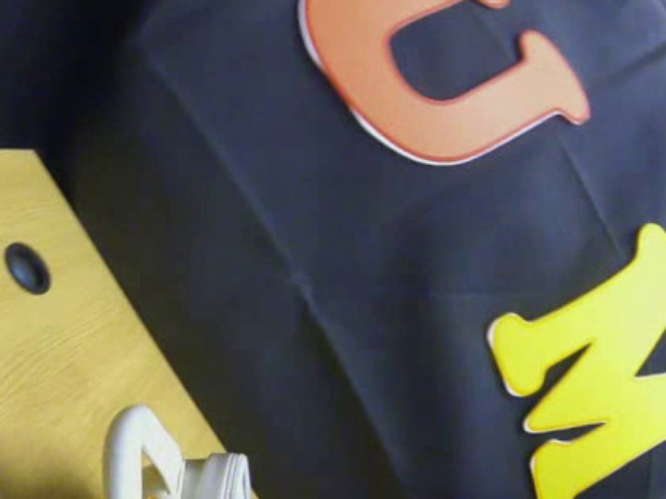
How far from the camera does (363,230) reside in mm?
522

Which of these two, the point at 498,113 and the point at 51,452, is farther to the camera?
the point at 498,113

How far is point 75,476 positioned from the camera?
0.29 metres

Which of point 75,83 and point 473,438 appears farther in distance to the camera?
point 473,438

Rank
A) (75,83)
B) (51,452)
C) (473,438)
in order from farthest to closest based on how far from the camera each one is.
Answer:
(473,438)
(75,83)
(51,452)

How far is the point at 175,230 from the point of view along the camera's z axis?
20.20 inches

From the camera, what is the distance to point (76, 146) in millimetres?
497

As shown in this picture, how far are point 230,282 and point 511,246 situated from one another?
30.9cm

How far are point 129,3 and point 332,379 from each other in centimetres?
51.3

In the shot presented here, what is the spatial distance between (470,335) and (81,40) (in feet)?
1.82

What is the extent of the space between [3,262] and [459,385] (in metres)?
0.49

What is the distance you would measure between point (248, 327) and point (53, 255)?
8.70 inches

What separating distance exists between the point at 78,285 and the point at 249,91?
0.932ft

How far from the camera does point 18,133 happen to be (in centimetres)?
49.3

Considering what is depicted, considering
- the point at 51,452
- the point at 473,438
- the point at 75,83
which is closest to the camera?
the point at 51,452

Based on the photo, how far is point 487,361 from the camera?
0.54m

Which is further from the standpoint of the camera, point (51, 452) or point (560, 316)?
point (560, 316)

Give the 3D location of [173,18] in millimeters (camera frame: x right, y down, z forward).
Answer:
(-143, -283, 472)

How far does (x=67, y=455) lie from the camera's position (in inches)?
11.54

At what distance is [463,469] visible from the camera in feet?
1.83

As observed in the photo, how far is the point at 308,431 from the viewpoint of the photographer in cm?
55.2

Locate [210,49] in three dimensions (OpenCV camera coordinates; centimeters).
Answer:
(-11.0, -23.7, 48.3)

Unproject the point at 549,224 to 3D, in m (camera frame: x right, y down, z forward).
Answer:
(0.248, -0.036, 0.536)
